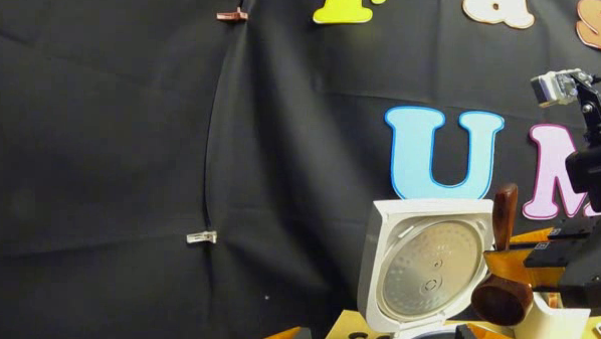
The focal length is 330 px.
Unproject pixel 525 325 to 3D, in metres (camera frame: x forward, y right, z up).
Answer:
(0.504, 0.475, -0.398)

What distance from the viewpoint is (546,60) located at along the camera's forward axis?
687 mm

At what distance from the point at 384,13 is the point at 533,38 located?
0.461 m

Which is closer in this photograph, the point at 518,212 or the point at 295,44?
the point at 518,212

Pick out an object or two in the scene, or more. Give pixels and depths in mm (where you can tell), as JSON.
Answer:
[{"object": "white chopstick holder", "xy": [557, 325], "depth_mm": 405}, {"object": "brown wooden spoon", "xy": [501, 298]}]

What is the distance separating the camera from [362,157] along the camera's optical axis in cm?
84.0

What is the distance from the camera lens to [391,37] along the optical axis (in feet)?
2.701

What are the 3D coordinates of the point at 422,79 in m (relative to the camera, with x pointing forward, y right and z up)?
(0.798, 0.320, 0.281)

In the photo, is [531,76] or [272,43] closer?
[531,76]

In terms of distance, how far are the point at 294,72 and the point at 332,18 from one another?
22.3 cm

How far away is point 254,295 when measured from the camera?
915 mm

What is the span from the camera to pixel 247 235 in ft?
3.023

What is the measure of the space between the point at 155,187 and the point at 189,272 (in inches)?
11.42

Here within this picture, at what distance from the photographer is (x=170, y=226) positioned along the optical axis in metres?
0.789

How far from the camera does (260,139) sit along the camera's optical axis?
0.923 metres

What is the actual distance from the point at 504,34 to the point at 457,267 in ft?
2.529

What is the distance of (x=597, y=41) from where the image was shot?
610 mm

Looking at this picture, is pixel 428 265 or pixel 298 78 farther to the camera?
pixel 298 78
